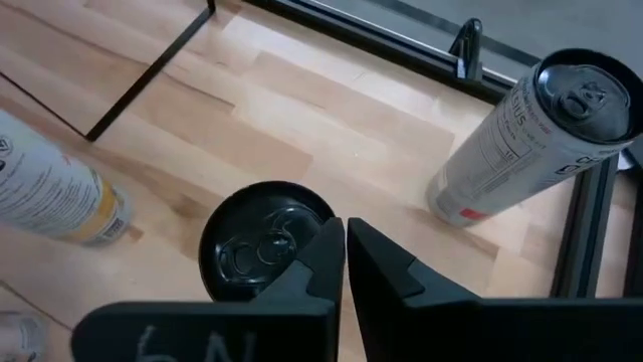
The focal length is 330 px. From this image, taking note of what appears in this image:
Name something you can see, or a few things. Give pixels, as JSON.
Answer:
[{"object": "black-topped can", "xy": [263, 241]}]

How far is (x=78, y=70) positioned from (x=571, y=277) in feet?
1.632

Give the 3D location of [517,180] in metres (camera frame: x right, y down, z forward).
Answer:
(0.114, 0.001, 0.186)

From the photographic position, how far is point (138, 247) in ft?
0.893

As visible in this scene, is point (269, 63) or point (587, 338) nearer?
point (587, 338)

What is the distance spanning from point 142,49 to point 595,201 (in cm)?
46.5

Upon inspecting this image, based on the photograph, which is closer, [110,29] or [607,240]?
[607,240]

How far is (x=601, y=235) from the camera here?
26.9 centimetres

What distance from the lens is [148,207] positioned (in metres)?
0.286

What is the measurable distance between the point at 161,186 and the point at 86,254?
0.261 ft

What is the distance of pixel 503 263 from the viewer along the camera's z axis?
0.274 metres

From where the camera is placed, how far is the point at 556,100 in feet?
0.498

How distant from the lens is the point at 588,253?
0.868 feet

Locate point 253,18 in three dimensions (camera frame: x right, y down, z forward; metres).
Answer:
(-0.075, -0.182, 0.371)

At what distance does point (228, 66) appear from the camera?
0.344 meters

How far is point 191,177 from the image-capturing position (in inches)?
11.70

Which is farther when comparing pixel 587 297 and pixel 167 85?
pixel 167 85

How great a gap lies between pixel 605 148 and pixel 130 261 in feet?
1.052
